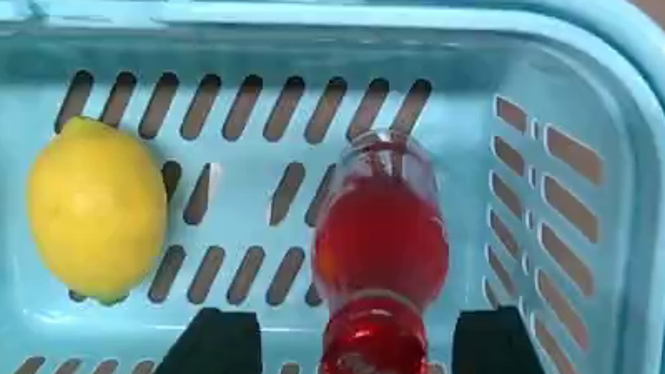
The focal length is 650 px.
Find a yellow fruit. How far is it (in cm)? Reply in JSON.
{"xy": [98, 210], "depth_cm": 28.6}
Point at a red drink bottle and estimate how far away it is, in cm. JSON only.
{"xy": [374, 273], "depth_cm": 20.2}
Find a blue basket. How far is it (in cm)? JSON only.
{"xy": [645, 82], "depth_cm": 16.2}
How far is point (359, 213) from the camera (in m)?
0.230
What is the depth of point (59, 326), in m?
0.351
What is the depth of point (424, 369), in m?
0.166
